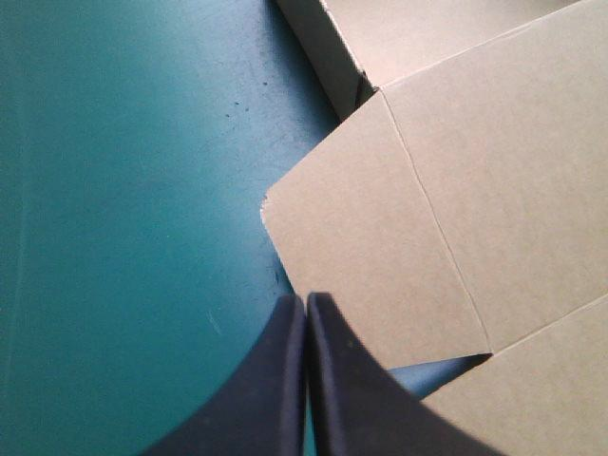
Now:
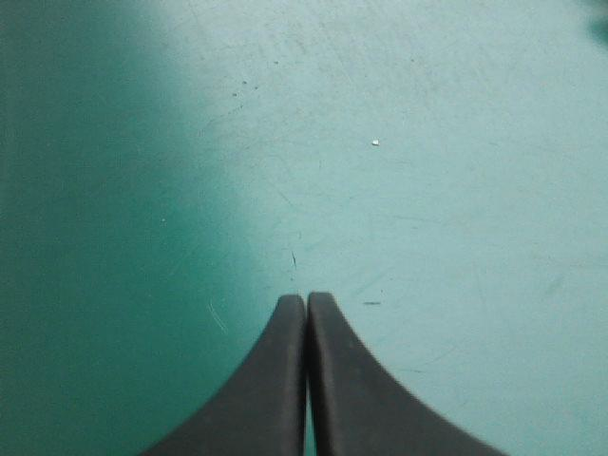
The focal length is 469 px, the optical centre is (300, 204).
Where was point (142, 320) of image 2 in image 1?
[154, 323]
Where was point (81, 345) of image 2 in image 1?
[106, 342]
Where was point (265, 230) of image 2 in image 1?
[253, 249]
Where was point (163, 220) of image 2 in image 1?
[168, 236]
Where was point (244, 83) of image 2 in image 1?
[236, 103]
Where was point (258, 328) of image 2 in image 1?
[247, 333]
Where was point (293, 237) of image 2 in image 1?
[276, 257]
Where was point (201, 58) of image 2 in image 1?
[197, 74]
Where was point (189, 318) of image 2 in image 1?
[192, 323]
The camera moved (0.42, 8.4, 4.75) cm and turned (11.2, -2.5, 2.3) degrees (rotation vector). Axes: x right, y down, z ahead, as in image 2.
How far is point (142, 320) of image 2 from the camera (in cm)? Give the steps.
Same point in image 1: (154, 323)
Lens distortion: small
With the camera's turn undone = (154, 323) rotated by (-11.2, 2.5, -2.3) degrees = (173, 431)
Shift in y = 431 − 320 = 111 px
Pixels from centre = 431 − 204 = 227 px
Depth = (focal length × move down − pixels from centre × move ahead) ÷ shift = (469 × 8.4 − 227 × 4.75) ÷ 111 = (3939.6 − 1078.25) ÷ 111 = 2861.35 ÷ 111 = 25.8 cm
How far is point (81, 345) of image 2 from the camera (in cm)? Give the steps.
Same point in image 1: (106, 342)
Lens distortion: small
With the camera's turn undone = (106, 342) rotated by (-11.2, 2.5, -2.3) degrees = (123, 454)
Shift in y = 454 − 345 = 109 px
Pixels from centre = 454 − 204 = 250 px
Depth = (focal length × move down − pixels from centre × move ahead) ÷ shift = (469 × 8.4 − 250 × 4.75) ÷ 109 = (3939.6 − 1187.5) ÷ 109 = 2752.1 ÷ 109 = 25.2 cm
